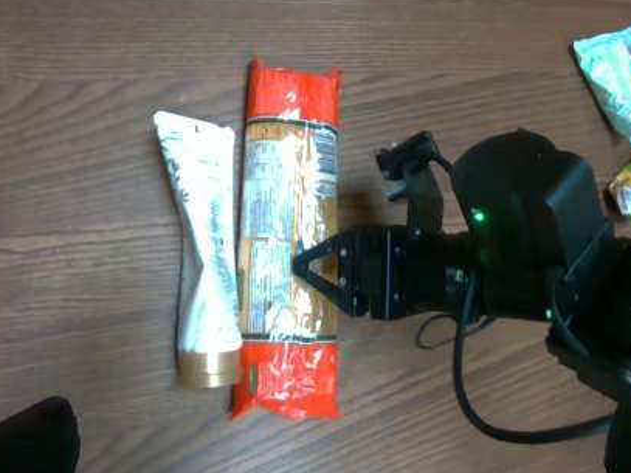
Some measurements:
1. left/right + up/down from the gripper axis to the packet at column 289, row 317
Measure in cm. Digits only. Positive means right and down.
-3.5, 15.4
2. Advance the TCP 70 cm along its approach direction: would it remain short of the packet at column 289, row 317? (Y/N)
N
